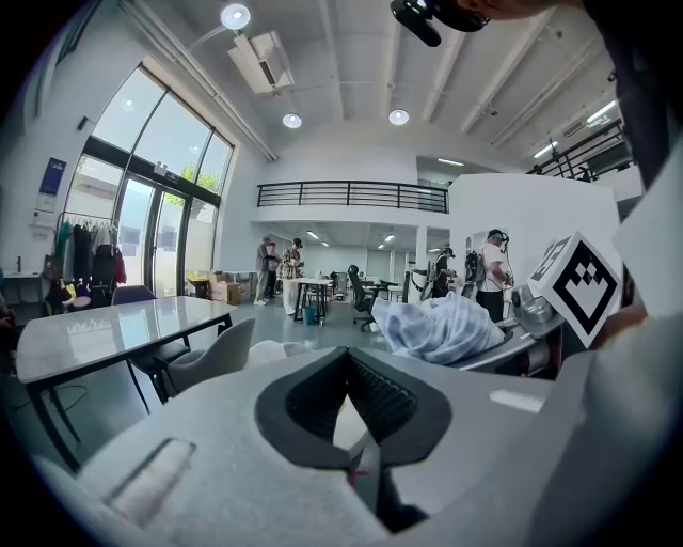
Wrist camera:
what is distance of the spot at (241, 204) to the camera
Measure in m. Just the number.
4.04

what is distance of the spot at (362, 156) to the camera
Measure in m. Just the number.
4.32

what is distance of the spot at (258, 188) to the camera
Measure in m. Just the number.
4.64

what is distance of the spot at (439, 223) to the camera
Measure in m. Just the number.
4.02

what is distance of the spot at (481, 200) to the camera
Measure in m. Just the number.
2.49

